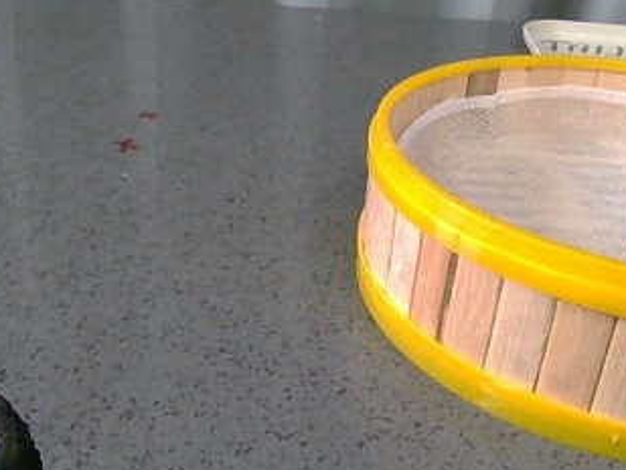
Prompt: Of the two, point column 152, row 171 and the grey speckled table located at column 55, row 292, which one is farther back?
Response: point column 152, row 171

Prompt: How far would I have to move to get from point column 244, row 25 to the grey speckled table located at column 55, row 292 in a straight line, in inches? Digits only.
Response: 17.1

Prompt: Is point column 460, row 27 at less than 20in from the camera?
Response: no

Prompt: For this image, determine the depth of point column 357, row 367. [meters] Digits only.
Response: 0.287

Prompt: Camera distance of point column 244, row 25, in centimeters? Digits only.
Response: 70.1

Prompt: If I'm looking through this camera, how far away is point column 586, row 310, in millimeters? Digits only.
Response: 237

